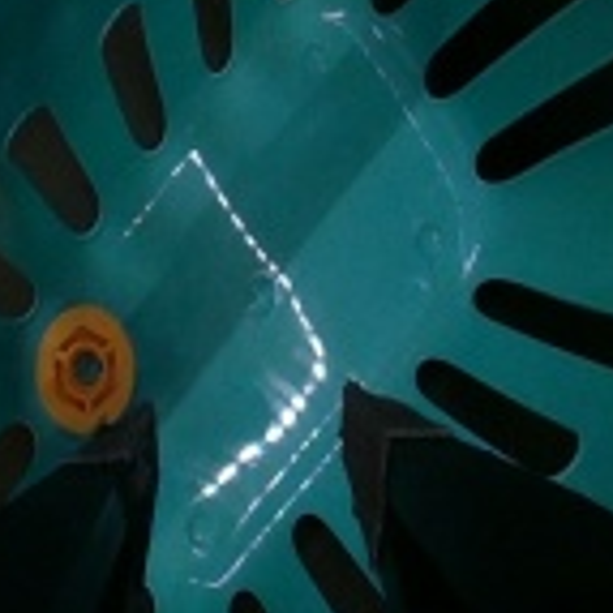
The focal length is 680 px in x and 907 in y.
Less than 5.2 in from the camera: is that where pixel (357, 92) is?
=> No
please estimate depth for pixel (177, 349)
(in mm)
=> I'd say 239 mm.
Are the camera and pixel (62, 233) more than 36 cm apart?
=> No
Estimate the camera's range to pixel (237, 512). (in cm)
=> It's roughly 24.4 cm from the lens.
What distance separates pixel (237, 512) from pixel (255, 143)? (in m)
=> ~0.100 m
